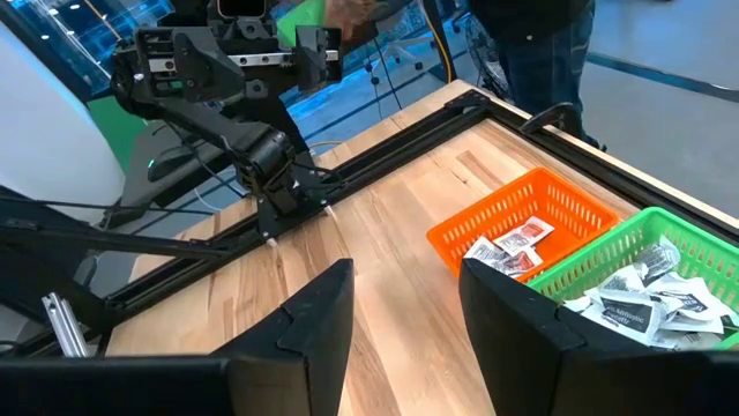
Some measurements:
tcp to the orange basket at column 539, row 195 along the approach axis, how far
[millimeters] roughly 309 mm
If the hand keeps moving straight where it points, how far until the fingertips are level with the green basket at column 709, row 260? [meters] roughly 0.160 m
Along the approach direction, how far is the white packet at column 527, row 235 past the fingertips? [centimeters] roughly 28.5 cm
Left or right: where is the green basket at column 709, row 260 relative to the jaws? right
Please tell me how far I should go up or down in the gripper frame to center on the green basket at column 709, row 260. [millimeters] down: 84 mm
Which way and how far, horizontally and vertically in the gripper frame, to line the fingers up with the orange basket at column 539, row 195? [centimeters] right: 17.5 cm; down: 8.2 cm
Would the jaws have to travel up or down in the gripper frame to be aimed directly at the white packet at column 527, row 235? down
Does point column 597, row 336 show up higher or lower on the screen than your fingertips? lower
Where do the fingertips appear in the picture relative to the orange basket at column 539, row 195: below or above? below
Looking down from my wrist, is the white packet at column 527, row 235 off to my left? no
